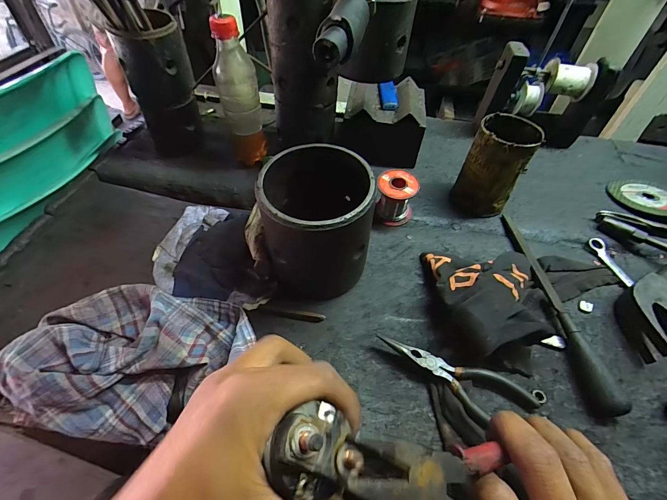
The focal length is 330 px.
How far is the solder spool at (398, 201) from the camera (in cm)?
43.1
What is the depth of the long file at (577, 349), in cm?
36.3
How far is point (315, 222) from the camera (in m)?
0.29
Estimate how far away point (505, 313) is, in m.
0.32
